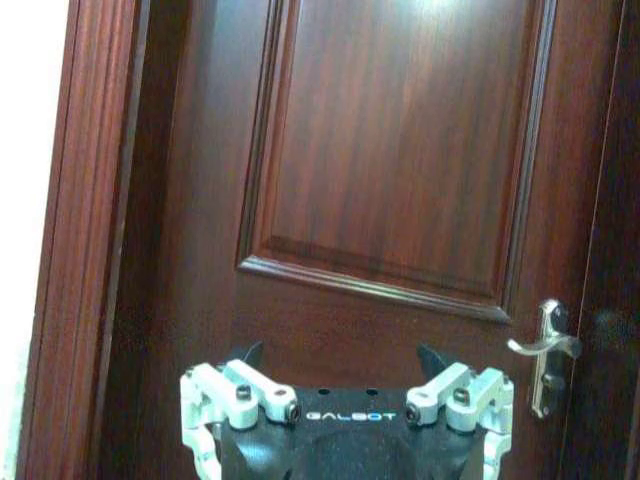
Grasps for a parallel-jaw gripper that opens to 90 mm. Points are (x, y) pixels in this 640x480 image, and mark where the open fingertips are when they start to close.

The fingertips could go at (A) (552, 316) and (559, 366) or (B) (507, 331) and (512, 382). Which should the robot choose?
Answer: A

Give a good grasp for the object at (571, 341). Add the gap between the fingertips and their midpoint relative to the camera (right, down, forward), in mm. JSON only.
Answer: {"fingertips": [[519, 323], [525, 364]], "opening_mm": 50, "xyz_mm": [310, 119, 504]}

